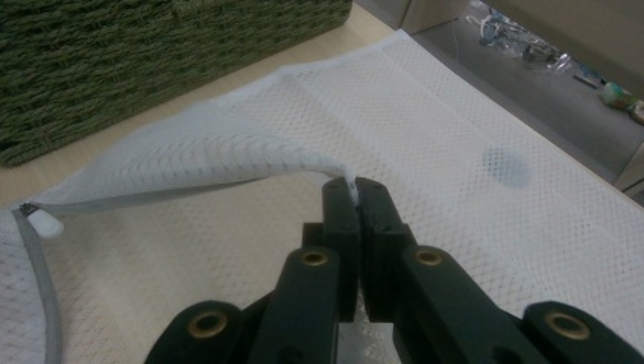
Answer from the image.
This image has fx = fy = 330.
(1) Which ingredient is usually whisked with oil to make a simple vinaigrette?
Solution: Vinegar
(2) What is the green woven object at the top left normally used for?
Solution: Storing or carrying things
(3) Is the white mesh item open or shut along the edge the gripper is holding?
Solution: It is open along that edge, which is being lifted by the gripper.
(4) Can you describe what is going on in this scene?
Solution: A black gripper is pinching the edge of a white mesh item lying on a light-coloured surface. A green woven basket sits behind it at the top left, and some clutter can be seen on the grey floor in the background at the top right.
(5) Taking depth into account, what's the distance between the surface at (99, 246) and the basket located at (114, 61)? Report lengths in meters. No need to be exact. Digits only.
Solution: 0.13
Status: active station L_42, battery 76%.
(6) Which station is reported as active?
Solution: The active station is L_42.
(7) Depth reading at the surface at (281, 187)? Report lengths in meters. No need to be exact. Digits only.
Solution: 0.25
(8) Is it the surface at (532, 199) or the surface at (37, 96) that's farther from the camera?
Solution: surface at (532, 199)
